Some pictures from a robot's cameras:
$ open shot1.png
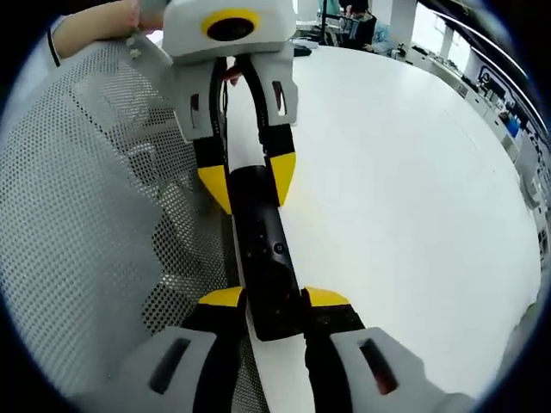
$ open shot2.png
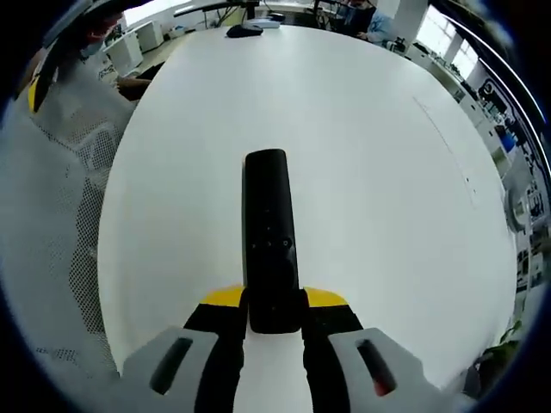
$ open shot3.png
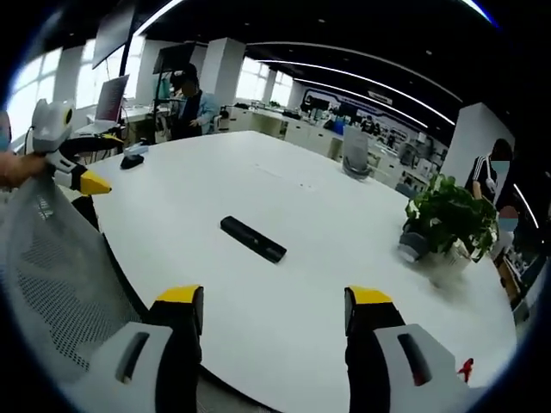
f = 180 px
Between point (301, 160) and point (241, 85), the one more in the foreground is point (301, 160).
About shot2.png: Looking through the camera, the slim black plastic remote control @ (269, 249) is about 13.1 centimetres away.
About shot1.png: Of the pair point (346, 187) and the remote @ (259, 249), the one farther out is point (346, 187).
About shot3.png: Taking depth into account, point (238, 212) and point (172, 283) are 24.2 centimetres apart.
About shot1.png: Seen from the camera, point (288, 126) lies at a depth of 12.5 centimetres.
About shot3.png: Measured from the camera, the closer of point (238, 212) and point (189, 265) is point (189, 265).
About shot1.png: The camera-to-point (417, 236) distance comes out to 14.4 centimetres.
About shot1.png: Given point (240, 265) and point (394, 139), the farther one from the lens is point (394, 139).
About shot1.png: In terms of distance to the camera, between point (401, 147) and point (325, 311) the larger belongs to point (401, 147).
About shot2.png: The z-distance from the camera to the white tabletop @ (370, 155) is 18.9 centimetres.
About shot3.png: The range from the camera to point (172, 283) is 24.0 centimetres.
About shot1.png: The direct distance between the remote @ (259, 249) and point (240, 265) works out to 2.7 centimetres.
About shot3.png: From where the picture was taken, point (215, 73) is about 325.9 centimetres away.
